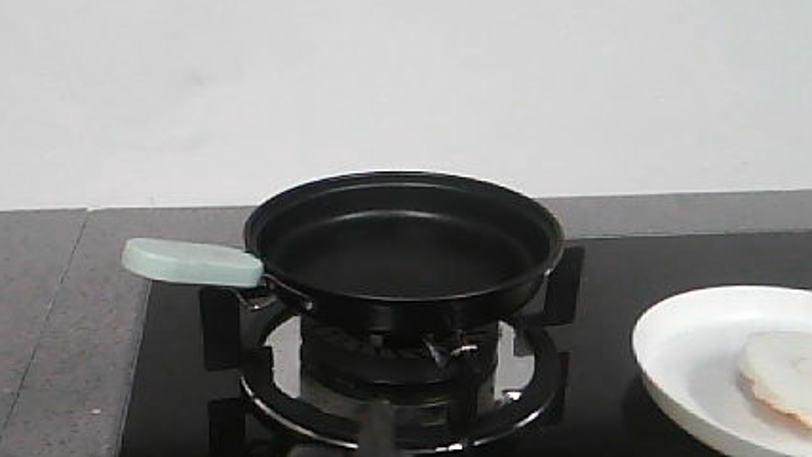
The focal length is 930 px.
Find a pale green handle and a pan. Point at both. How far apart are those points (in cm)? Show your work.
Pale green handle: at (162, 259), depth ~ 38.6 cm
Pan: at (390, 254), depth ~ 53.3 cm
Difference across the image ~ 10.0 cm
Depth difference = 53.3 - 38.6 = 14.7 cm
Distance = sqrt(difference across the image**2 + depth difference**2) = sqrt(10.0**2 + 14.7**2) = 17.8 cm
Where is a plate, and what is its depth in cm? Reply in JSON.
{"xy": [691, 336], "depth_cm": 54.1}
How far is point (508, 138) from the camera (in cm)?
76.4
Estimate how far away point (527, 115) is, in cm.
75.7
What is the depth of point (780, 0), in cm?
73.5
